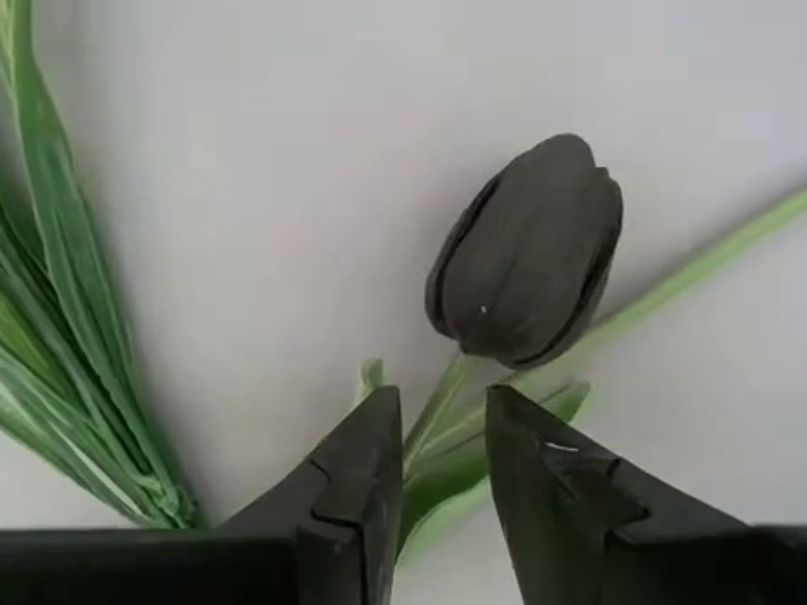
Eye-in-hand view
Question: Planning a pinch grasp: is the dark tulip narrower than the 2 centimetres finger gap?
Answer: No.

Question: how long is the dark tulip actually, not in the image
Use centimetres. Round it.
Answer: 5 centimetres.

Question: What's the distance from my viewpoint to the dark tulip in centimetres? Round it.
Answer: 10 centimetres.

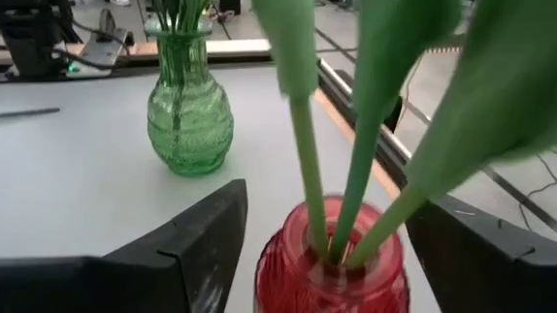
Question: Planning a pinch grasp: is the green vase @ (x=190, y=117) narrower than the 10 centimetres finger gap?
Answer: Yes.

Question: What's the distance from my viewpoint to the red vase @ (x=305, y=285) in centimetres? Round it.
Answer: 9 centimetres.

